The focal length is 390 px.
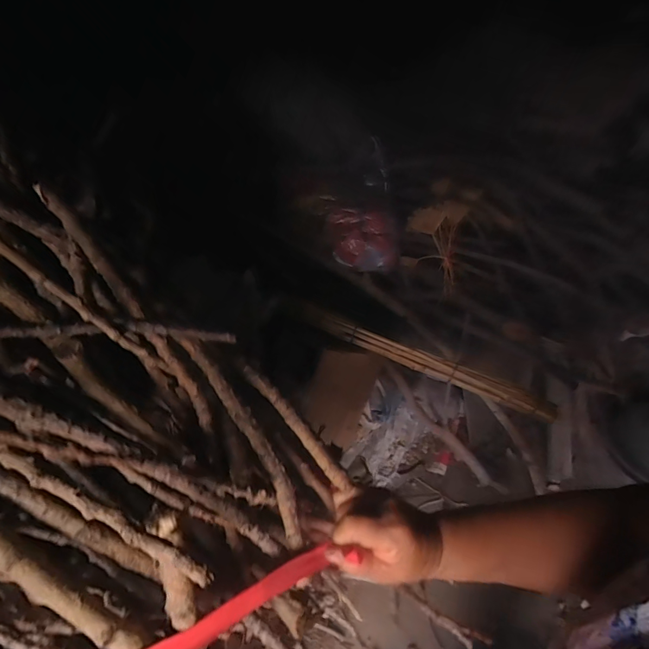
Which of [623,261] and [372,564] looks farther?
[623,261]

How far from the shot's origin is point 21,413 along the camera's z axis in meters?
0.271

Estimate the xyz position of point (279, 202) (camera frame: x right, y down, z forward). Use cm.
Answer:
(-10.4, -28.4, 91.1)

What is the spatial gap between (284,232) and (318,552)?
770 millimetres

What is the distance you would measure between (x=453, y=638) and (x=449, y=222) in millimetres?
1200

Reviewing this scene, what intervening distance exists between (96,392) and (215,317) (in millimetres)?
390

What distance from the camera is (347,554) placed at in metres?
0.337

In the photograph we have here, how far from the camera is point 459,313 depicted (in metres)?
1.087

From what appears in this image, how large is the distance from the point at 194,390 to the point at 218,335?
0.056 meters

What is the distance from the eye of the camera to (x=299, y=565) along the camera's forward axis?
330 mm

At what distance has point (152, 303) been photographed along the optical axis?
0.357m

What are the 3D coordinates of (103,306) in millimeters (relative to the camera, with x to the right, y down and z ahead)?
(-199, -16, 351)

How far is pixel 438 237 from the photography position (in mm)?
1033

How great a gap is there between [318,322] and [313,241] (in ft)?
0.873

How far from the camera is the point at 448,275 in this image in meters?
1.058

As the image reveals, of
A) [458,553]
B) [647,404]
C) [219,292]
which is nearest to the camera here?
[458,553]

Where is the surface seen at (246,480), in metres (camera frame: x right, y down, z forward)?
(-0.071, 0.141, 0.354)

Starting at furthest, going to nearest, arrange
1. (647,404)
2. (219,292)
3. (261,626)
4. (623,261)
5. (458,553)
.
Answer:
(647,404) → (623,261) → (219,292) → (458,553) → (261,626)

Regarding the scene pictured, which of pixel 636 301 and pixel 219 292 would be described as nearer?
pixel 219 292

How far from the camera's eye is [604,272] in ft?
4.112

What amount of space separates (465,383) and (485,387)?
0.037 meters

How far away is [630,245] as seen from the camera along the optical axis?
4.134 ft
